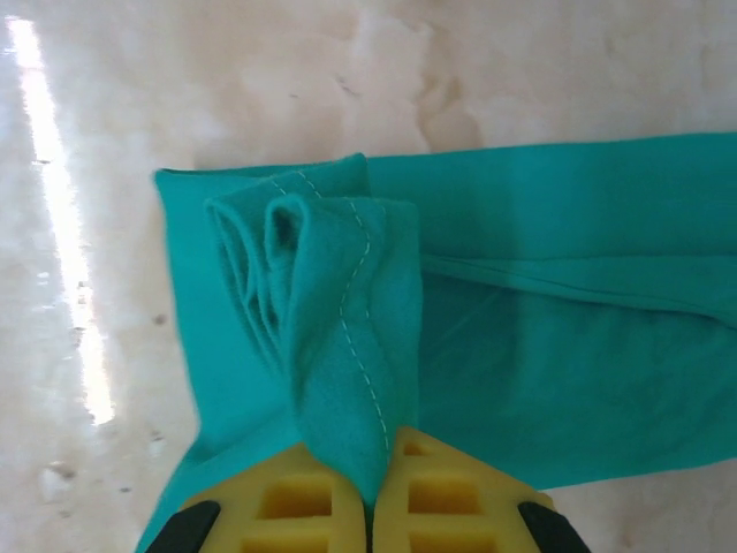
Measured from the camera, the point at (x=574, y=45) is 0.184 m away.
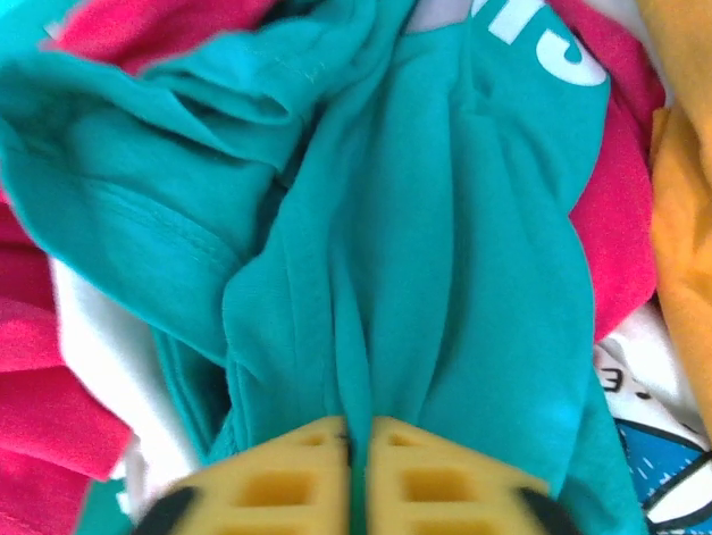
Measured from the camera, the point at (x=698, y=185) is 0.137 m away.
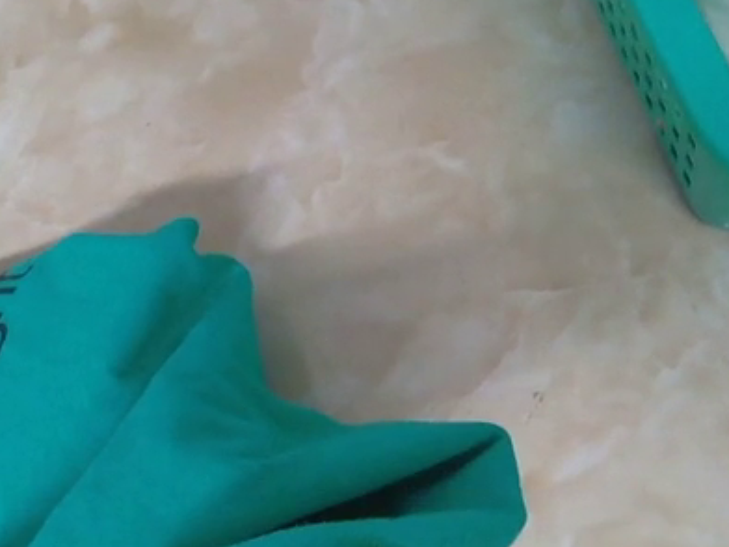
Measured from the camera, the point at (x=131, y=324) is 0.245 m away.
